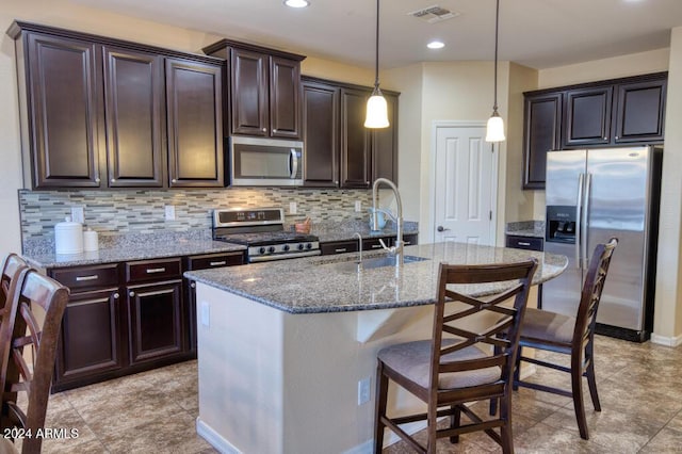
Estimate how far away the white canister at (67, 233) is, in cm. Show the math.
Opposite edges: (68, 216), (68, 255)
Real size ≈ 26.4 cm
Size in the image = 255 − 216 = 39 px
Focal length ≈ 470 px
Depth = focal length × real size ÷ size in the image = 470 × 26.4 ÷ 39 = 318.2 cm
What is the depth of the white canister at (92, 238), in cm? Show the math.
Opposite edges: (89, 227), (90, 252)
Real size ≈ 17.9 cm
Size in the image = √((90 − 89)² + (252 − 227)²) = 25 px
Depth = focal length × real size ÷ size in the image = 470 × 17.9 ÷ 25 = 336.5 cm
